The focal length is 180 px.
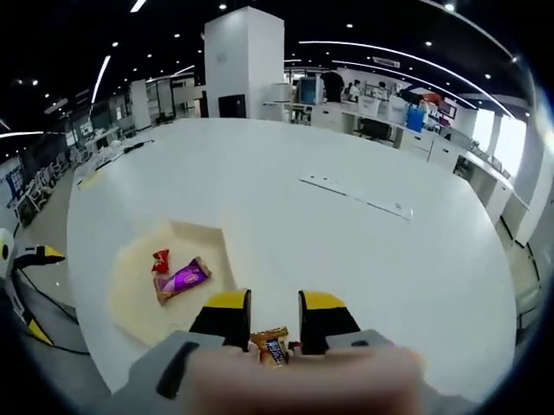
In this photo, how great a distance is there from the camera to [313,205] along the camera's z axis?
0.365 meters

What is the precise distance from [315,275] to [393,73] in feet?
24.858

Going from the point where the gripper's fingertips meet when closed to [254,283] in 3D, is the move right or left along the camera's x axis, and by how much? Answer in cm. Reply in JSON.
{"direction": "left", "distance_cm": 3.9}

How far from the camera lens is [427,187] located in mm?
442

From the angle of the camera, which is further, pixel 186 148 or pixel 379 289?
pixel 186 148

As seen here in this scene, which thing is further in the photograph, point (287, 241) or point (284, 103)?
point (284, 103)

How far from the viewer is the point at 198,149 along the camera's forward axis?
26.07 inches

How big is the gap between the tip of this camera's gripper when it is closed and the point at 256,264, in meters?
0.133

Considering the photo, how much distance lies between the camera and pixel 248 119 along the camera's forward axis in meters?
1.131

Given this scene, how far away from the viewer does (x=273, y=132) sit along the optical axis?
81.7 centimetres

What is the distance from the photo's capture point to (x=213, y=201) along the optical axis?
374 millimetres

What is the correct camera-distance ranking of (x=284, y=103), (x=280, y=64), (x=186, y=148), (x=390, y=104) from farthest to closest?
(x=280, y=64) → (x=284, y=103) → (x=390, y=104) → (x=186, y=148)

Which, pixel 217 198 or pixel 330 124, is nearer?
pixel 217 198

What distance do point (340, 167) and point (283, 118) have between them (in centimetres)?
320.4

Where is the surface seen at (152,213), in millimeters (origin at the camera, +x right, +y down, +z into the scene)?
(-273, 7, 345)

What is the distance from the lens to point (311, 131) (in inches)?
33.32

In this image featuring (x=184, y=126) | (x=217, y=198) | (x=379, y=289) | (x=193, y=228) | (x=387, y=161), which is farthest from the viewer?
(x=184, y=126)

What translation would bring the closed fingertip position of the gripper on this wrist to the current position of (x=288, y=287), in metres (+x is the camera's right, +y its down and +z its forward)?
(0.007, 0.046, 0.097)

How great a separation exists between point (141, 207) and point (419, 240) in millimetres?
620

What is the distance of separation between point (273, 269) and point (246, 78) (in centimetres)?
291.9

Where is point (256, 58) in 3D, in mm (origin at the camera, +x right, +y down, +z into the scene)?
(-283, -2373, 2120)

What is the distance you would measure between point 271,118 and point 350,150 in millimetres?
2764

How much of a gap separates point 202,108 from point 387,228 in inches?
150.91

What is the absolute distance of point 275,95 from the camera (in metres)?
2.304

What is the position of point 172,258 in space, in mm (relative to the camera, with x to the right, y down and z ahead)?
(-159, 76, 246)

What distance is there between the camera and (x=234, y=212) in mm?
348

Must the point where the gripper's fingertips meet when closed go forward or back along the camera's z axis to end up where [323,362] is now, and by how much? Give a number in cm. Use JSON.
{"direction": "back", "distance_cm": 8.2}
